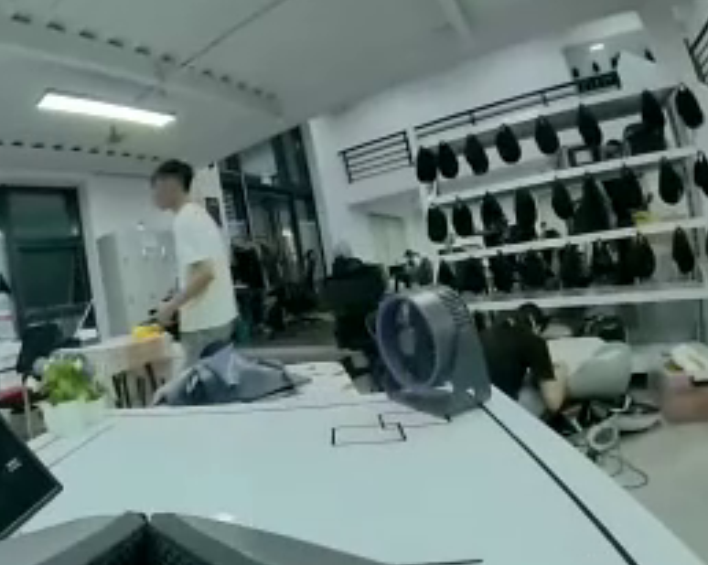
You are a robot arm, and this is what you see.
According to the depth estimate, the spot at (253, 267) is 5.51 meters from the camera.
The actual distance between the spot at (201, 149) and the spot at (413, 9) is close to 2.86 meters.
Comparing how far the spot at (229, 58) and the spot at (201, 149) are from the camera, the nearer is the spot at (229, 58).
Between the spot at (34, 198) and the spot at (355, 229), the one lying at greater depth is the spot at (355, 229).
